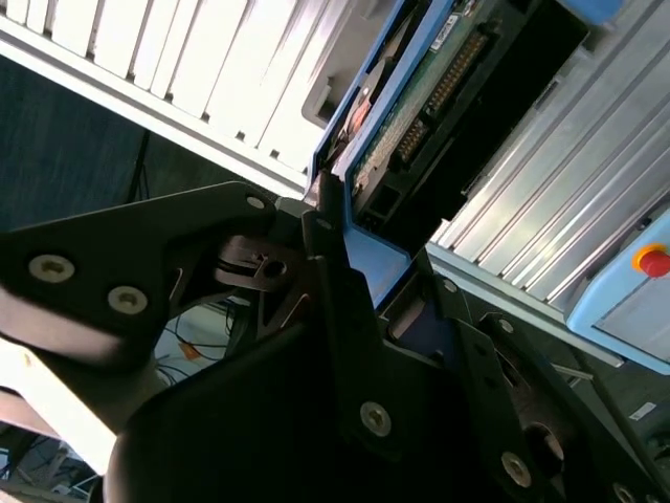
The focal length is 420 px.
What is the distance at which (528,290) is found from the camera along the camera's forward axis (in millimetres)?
534

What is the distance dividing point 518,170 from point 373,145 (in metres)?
0.356

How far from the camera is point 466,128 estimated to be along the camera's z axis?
0.119 meters

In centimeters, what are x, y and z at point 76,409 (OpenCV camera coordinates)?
(-4.0, 2.5, 6.4)

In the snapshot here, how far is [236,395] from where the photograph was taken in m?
0.066

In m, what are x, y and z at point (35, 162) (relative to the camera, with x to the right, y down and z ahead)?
(-0.977, -0.279, 1.341)

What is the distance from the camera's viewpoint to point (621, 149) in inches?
17.19

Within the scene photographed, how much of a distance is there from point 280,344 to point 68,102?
1469 millimetres

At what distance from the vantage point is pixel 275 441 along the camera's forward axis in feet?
0.204

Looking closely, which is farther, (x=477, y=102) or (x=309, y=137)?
(x=309, y=137)

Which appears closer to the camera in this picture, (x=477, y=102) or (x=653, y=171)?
(x=477, y=102)

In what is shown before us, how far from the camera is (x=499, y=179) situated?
456 mm

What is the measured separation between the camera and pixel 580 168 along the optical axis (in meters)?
0.448

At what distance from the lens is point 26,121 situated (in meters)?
1.272

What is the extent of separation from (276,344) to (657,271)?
515 millimetres

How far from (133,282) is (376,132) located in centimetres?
10.6

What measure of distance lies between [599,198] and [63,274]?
1.741 feet

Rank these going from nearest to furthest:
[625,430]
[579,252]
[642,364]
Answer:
[579,252]
[642,364]
[625,430]

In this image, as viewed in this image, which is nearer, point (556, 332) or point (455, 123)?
point (455, 123)

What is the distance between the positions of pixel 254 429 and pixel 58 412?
3.3 centimetres

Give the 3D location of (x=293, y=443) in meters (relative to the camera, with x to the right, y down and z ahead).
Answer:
(-0.006, 0.030, 0.063)

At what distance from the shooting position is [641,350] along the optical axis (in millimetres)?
548

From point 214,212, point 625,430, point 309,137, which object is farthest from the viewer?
point 625,430
